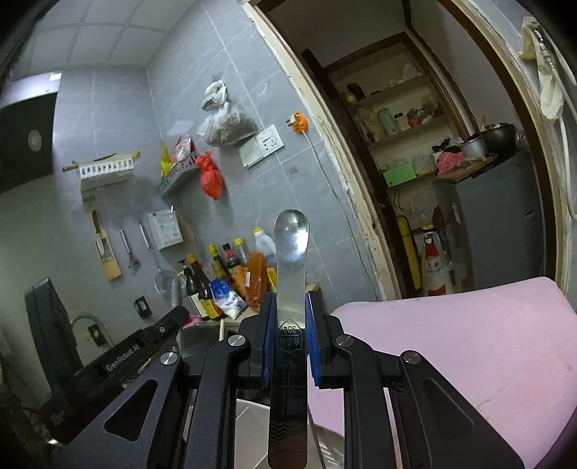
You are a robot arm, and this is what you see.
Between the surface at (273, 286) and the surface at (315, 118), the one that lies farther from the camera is the surface at (273, 286).
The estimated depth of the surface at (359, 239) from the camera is 25.5 in.
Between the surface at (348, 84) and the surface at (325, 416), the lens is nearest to the surface at (325, 416).
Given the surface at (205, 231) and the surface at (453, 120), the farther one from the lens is the surface at (453, 120).
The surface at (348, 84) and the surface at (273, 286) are 72.5 in apart.
